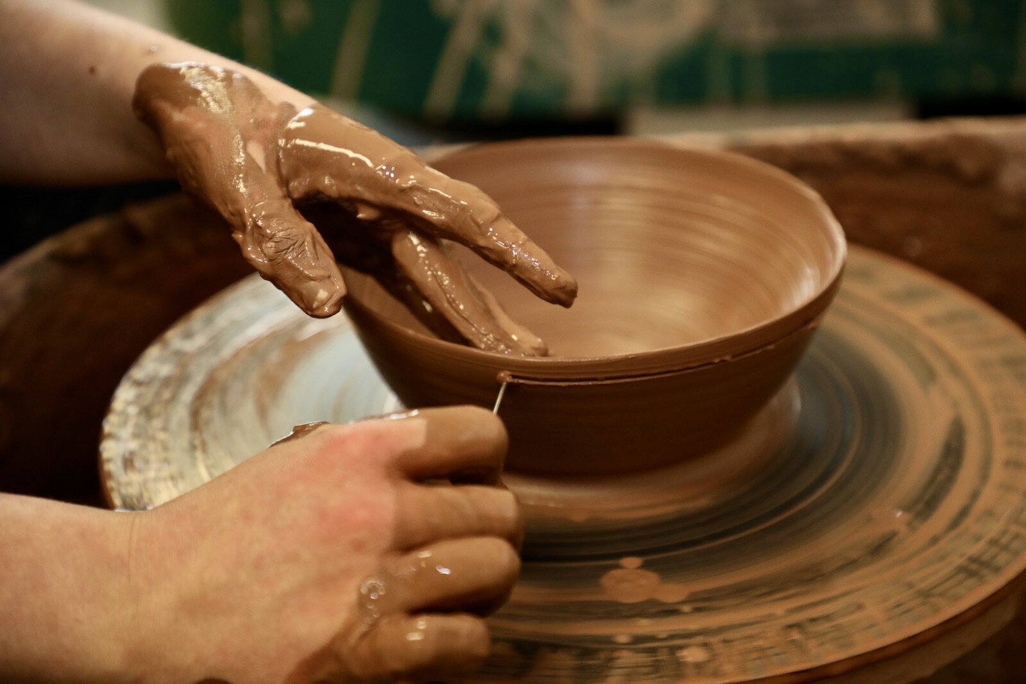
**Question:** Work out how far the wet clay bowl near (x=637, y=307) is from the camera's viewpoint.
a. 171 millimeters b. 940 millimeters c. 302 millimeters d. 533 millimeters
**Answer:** d.

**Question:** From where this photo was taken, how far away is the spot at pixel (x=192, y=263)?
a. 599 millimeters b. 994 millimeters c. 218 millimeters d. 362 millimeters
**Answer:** a.

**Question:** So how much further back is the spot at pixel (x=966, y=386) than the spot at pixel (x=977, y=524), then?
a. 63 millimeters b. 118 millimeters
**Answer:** a.

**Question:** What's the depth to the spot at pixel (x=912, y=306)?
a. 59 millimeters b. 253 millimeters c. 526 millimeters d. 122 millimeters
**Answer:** c.

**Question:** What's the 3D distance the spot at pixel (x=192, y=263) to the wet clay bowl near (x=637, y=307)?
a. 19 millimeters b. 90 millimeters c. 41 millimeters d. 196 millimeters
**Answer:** d.

